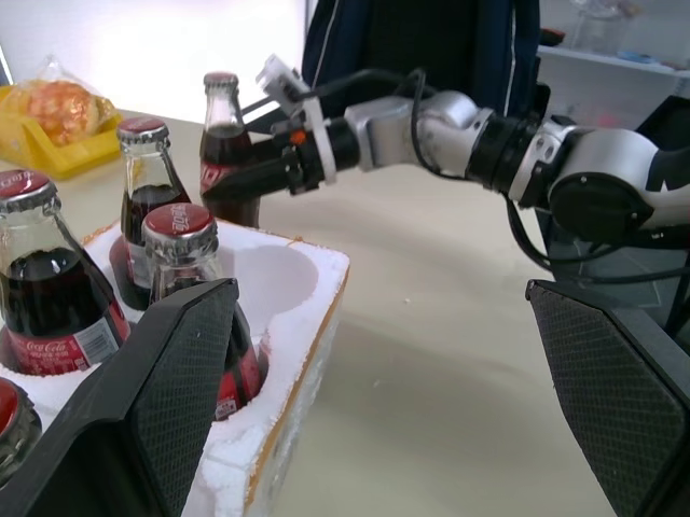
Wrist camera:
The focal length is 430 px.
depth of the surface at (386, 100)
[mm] Roughly 368 mm.
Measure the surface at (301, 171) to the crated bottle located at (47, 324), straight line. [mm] Roughly 220 mm.
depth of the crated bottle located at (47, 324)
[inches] Roughly 8.0 in.
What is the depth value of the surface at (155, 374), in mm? Roughly 62 mm.
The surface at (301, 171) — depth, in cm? Roughly 36.3 cm.
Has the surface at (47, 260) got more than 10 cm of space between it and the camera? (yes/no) Yes.
